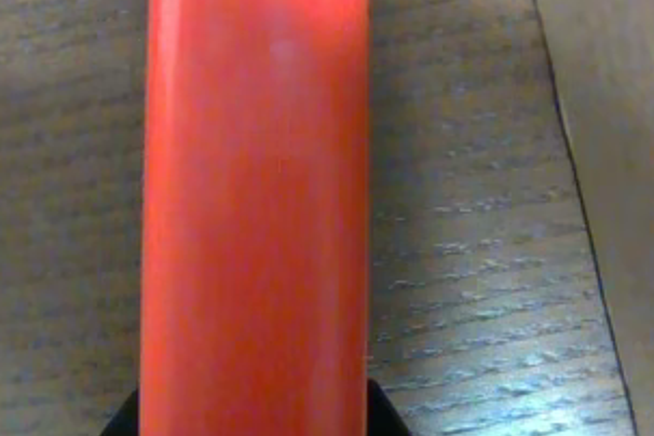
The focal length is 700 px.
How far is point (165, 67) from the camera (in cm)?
6.8
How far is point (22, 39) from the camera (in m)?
0.097
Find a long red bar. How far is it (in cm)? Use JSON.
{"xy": [257, 147], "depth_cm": 6.7}
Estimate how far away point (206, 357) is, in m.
0.066
